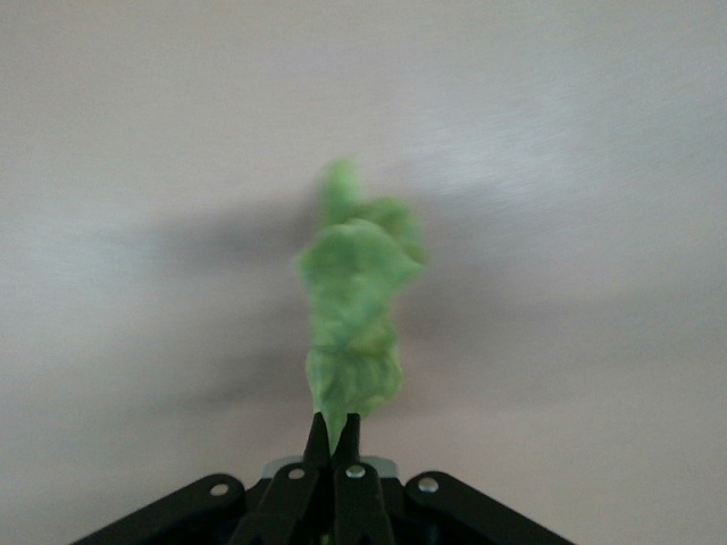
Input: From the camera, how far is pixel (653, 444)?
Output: Maybe 23 centimeters.
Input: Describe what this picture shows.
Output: A black gripper holds a crumpled, light green leafy piece between its fingertips in front of a blurry, pale, shiny surface.
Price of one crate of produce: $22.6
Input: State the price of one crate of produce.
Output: One crate of produce costs $22.6.
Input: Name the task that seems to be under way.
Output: Picking up a leafy green piece
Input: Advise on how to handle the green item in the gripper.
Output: Grip it gently so that it doesn't tear or get crushed.
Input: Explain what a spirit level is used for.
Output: A spirit level is used to check whether a surface is perfectly horizontal or vertical.
